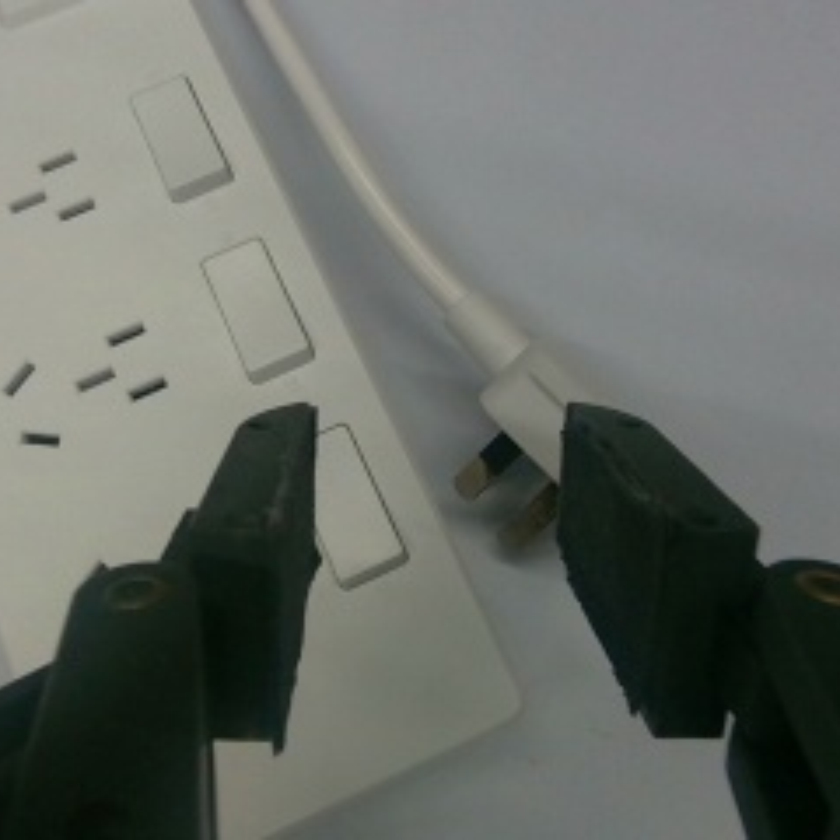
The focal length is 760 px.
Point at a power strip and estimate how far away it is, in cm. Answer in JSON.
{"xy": [113, 306], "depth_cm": 15.7}
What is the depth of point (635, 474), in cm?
8.3
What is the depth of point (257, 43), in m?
0.20
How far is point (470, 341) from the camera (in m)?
0.15
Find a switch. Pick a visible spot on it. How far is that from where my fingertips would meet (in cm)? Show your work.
Where the fingertips would meet: pixel (433, 463), depth ≈ 11.2 cm
Switch: pixel (169, 113), depth ≈ 16.6 cm
Ahead = object depth - fingertip depth = 16.6 - 11.2 = 5.4 cm
Right of the fingertips ≈ -5.3 cm
Down from the fingertips ≈ -7.3 cm
Distance = √(ahead² + right² + down²) = √(5.4² + (-5.3)² + (-7.3)²) = 10.5 cm
